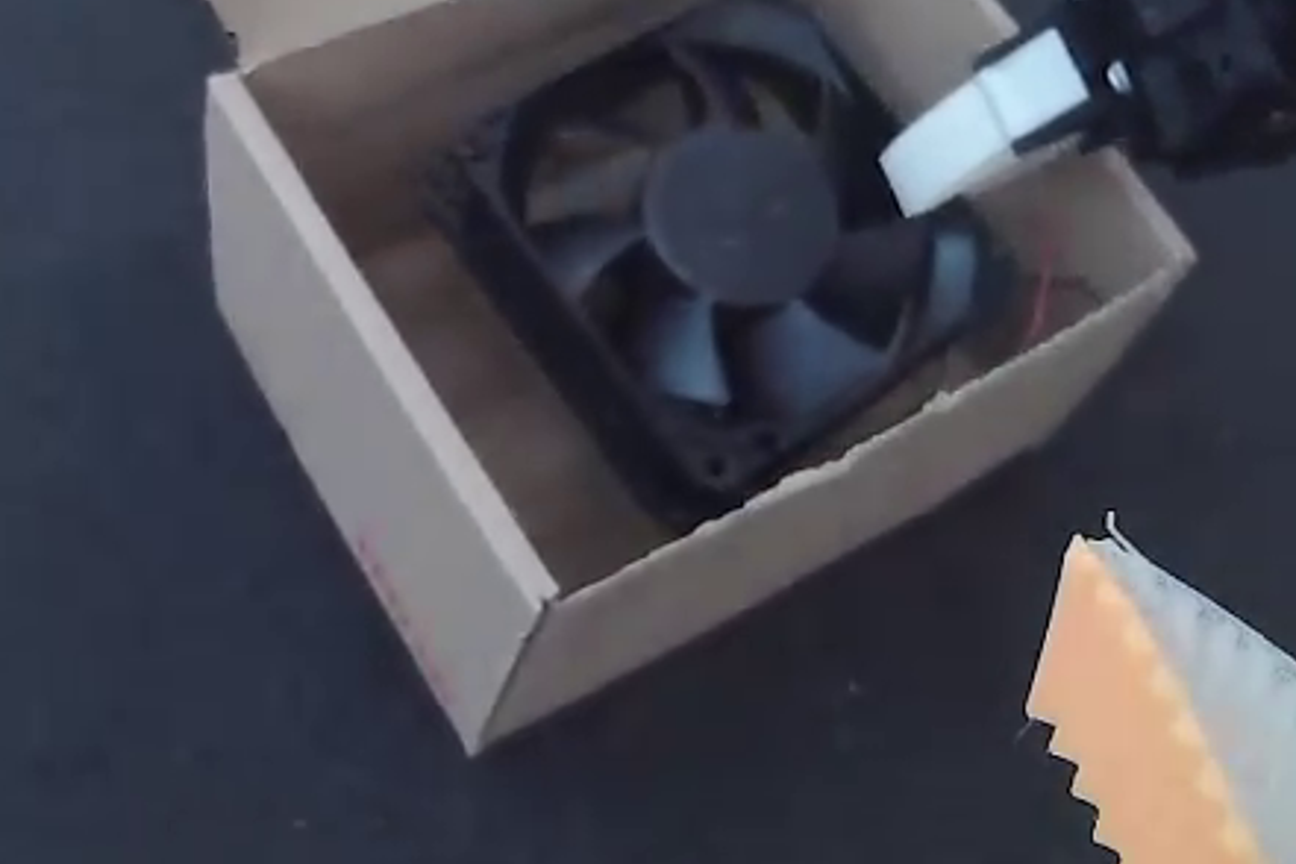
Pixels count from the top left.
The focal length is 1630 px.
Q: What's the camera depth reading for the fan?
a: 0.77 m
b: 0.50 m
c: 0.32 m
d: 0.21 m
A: c: 0.32 m
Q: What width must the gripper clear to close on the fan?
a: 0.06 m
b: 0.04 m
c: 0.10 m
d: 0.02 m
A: c: 0.10 m
